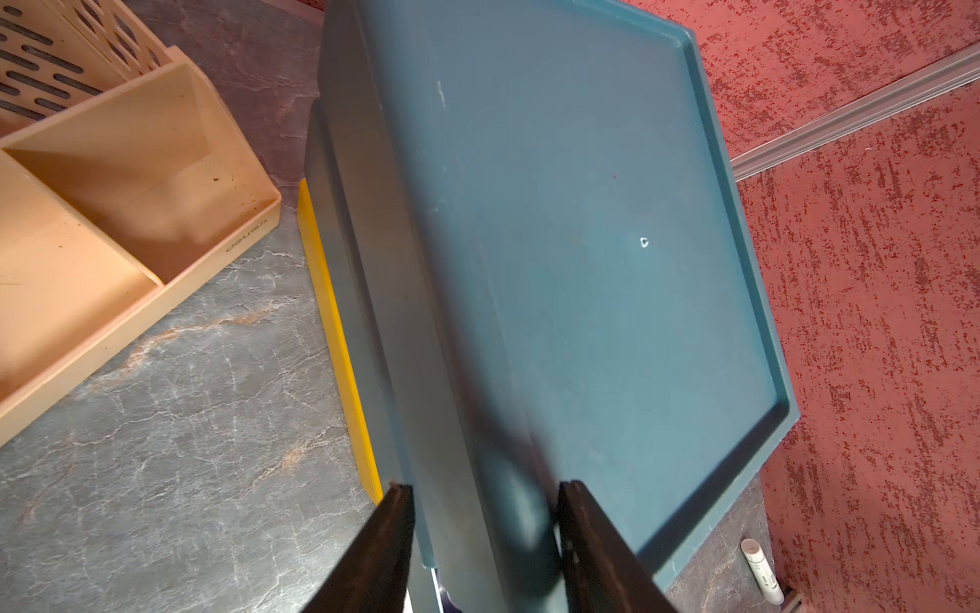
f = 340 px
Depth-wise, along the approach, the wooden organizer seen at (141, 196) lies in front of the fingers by 0.167 m.
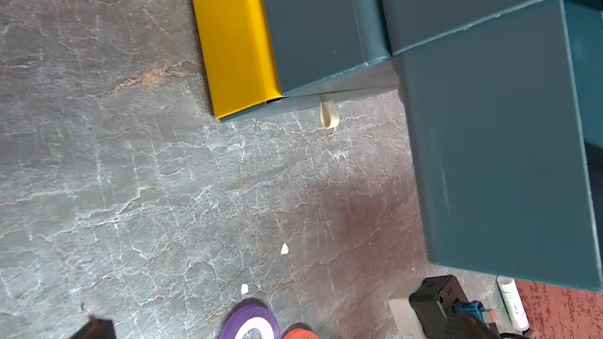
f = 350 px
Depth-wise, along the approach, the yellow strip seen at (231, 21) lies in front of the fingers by 0.173 m.
